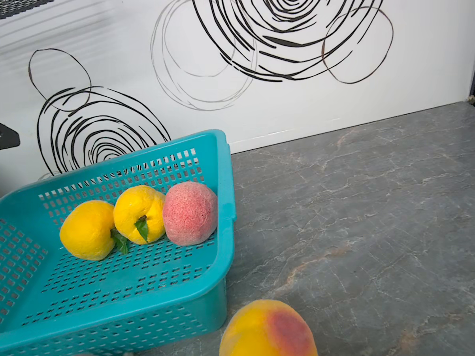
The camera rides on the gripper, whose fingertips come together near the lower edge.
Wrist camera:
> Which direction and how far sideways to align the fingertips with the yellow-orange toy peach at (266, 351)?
1.1 centimetres to the right
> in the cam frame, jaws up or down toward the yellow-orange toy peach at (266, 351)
down
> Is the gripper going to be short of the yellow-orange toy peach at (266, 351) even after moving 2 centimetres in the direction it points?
yes
